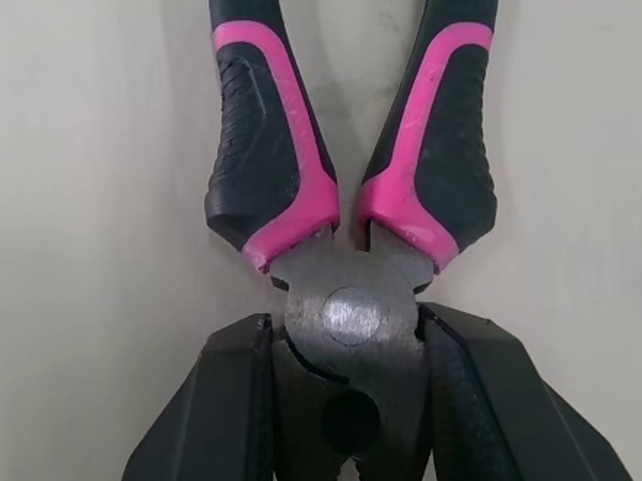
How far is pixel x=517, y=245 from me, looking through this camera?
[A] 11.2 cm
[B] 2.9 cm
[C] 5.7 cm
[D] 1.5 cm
A
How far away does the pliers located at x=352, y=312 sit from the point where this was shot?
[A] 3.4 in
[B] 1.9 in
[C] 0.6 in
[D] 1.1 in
A
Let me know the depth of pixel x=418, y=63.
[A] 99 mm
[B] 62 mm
A
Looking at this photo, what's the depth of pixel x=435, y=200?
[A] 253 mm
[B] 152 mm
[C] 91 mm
C
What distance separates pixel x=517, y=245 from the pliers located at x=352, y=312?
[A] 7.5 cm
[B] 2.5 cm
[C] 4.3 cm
C
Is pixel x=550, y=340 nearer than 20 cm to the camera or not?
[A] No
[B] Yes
B
